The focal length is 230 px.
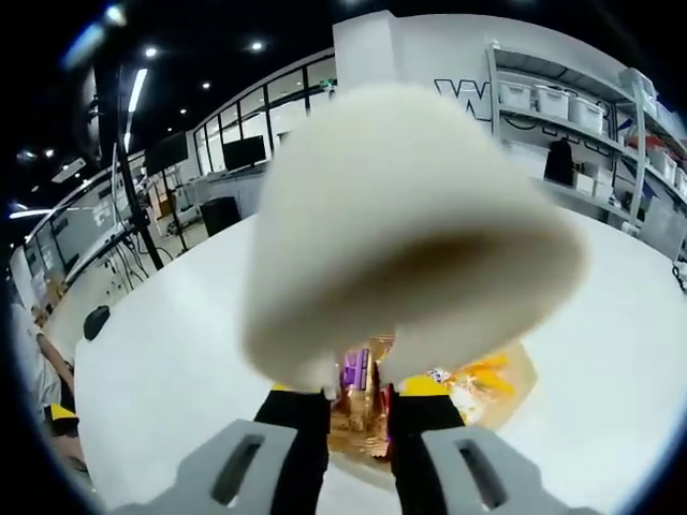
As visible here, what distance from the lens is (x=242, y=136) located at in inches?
144.26

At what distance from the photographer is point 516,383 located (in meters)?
0.122

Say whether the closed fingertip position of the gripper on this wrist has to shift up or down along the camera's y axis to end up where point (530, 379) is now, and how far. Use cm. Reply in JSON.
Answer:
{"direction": "down", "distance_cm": 2.7}

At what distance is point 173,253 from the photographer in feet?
7.081

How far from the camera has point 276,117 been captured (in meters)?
3.143

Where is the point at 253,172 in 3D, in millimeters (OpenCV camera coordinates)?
(-1004, -955, 1929)

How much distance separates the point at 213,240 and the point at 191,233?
2971 mm

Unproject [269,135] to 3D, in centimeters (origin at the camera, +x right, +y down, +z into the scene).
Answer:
(-155.3, -241.5, 338.0)

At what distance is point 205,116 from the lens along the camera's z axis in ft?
11.423

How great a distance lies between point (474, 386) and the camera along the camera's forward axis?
0.137 metres

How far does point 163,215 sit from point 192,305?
488.0cm

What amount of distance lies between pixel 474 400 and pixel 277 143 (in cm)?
425.3

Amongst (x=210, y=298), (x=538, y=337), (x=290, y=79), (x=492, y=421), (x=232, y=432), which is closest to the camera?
(x=232, y=432)

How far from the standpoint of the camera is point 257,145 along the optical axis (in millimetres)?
2238

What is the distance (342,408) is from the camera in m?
0.102

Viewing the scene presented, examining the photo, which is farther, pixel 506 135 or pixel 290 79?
pixel 290 79

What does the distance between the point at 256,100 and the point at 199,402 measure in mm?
4738

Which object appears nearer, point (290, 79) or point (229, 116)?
point (290, 79)

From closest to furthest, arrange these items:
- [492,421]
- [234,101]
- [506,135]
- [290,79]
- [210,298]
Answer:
[492,421] < [210,298] < [506,135] < [290,79] < [234,101]

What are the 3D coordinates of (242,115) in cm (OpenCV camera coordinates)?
(-230.1, -311.3, 337.9)

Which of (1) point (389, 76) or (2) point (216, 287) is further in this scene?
(1) point (389, 76)

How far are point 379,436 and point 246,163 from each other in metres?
2.811

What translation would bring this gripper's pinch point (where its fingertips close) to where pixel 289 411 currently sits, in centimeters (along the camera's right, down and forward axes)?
(-3.5, -0.5, -6.1)

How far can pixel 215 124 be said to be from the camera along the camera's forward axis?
12.213ft

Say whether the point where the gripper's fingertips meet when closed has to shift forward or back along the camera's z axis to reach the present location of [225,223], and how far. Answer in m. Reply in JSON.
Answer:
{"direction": "forward", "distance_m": 1.972}

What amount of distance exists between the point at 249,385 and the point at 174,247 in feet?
10.610

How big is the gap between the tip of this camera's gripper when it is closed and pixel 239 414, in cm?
13.7
